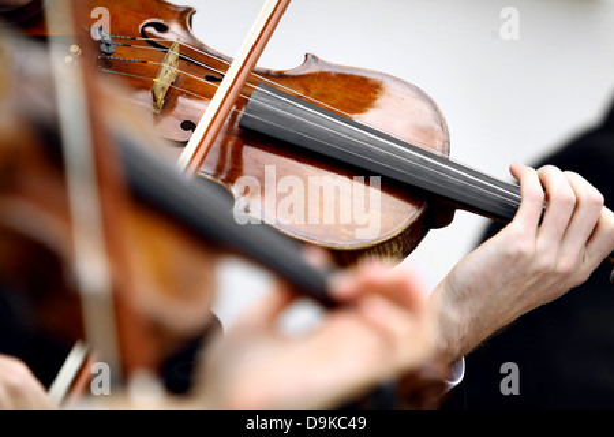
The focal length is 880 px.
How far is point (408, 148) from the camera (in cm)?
49.6
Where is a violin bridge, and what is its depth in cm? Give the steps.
Location: (165, 77)
Edge pixels: (154, 112), (178, 40)
Size in the image = sqrt((178 - 154)^2 + (112 - 40)^2) = 76 px
Physical size: about 4.3 cm
Distance from the camera = focal length * physical size / size in the image = 880 * 4.3 / 76 = 49.8 cm
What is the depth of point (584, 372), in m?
0.580
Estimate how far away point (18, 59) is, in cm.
25.9
